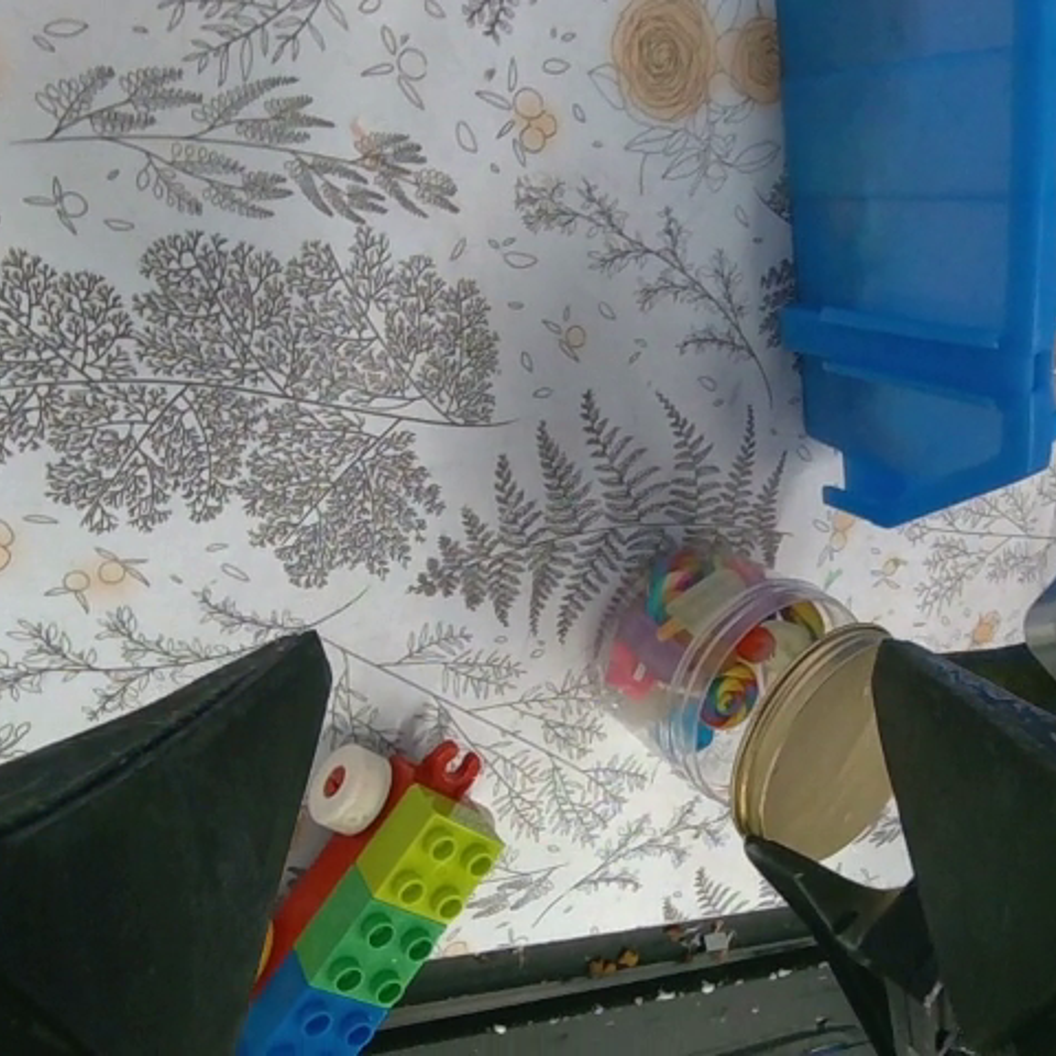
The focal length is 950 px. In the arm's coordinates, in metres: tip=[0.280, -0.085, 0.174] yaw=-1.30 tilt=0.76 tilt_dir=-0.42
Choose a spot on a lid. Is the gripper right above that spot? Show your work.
Lid: at (810, 786)
Spot straight below the gripper: (313, 454)
Offset right in the image ≈ 0.123 m
Offset up in the image ≈ -0.103 m
Image right, in the arm's axes = (cos(yaw), sin(yaw)) = (cos(-1.30), sin(-1.30)) = (0.267, -0.964)
Image up, in the arm's axes = (-sin(yaw), cos(yaw)) = (0.964, 0.267)
Move = offset right × image right + offset up × image up = 0.123 × (0.267, -0.964) + (-0.103) × (0.964, 0.267) = (-0.066, -0.146) m
New position = tip + move = (0.280, -0.085) + (-0.066, -0.146) = (0.214, -0.231) m
Distance to move = √((-0.066)² + (-0.146)²) = 0.160 m
Lined up (within 0.02 m)? 0.160 ≥ 0.02, so no
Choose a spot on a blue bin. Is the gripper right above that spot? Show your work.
Blue bin: at (920, 78)
Spot straight below the gripper: (313, 454)
Offset right in the image ≈ 0.164 m
Offset up in the image ≈ 0.108 m
Image right, in the arm's axes = (cos(yaw), sin(yaw)) = (cos(-1.30), sin(-1.30)) = (0.267, -0.964)
Image up, in the arm's axes = (-sin(yaw), cos(yaw)) = (0.964, 0.267)
Move = offset right × image right + offset up × image up = 0.164 × (0.267, -0.964) + 0.108 × (0.964, 0.267) = (0.148, -0.129) m
New position = tip + move = (0.280, -0.085) + (0.148, -0.129) = (0.428, -0.214) m
Distance to move = √(0.148² + (-0.129)²) = 0.196 m
Lined up (within 0.02 m)? 0.196 ≥ 0.02, so no
